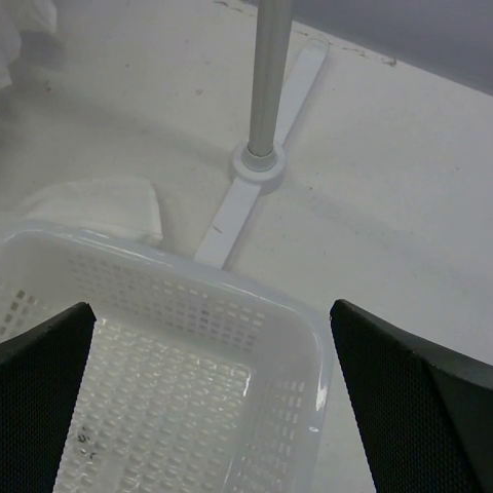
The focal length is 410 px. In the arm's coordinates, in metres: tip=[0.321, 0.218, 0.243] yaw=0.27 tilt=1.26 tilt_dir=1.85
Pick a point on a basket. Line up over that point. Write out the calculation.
Basket: pixel (205, 380)
Where the gripper would land: (219, 368)
Error right in the image ~ -0.011 m
Error up in the image ~ -0.011 m
Image right, in the arm's axes = (cos(yaw), sin(yaw)) = (cos(0.27), sin(0.27)) = (0.964, 0.267)
Image up, in the arm's axes = (-sin(yaw), cos(yaw)) = (-0.267, 0.964)
Move = error right * image right + error up * image up = -0.011 * (0.964, 0.267) + (-0.011) * (-0.267, 0.964) = (-0.008, -0.014) m
Goal = tip + move = (0.321, 0.218) + (-0.008, -0.014) = (0.313, 0.204) m
Length of the move = sqrt((-0.008)**2 + (-0.014)**2) = 0.016 m
Lined up before moving (within 0.02 m)? 0.016 < 0.02, so yes
